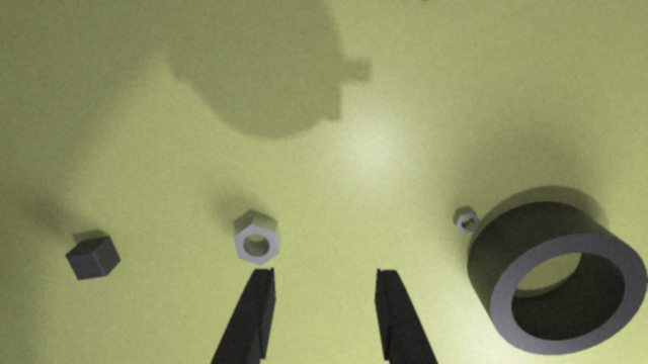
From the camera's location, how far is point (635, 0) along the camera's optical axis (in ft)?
0.753

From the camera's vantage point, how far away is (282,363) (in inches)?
13.77

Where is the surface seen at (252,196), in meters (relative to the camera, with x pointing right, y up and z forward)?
(-0.055, -0.011, 0.285)

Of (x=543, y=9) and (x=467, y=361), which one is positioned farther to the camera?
(x=467, y=361)

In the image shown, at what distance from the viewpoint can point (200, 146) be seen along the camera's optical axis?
270 millimetres

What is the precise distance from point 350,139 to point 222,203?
11.1cm

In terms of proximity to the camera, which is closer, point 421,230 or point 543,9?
point 543,9

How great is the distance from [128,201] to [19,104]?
0.097 meters

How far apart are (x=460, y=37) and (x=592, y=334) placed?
232mm

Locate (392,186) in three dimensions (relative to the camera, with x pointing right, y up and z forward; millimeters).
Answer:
(51, -3, 279)

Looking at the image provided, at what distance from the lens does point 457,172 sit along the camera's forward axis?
0.900 ft

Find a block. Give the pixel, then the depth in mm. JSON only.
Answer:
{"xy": [93, 258], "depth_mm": 280}

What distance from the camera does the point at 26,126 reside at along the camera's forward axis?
0.266m

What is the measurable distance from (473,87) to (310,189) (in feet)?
0.442

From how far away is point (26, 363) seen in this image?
0.355 metres

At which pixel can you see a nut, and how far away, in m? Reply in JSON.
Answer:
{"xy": [253, 249], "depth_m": 0.293}

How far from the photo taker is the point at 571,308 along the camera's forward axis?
0.952 feet

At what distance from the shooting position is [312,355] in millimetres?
345

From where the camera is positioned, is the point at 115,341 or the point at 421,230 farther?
the point at 115,341
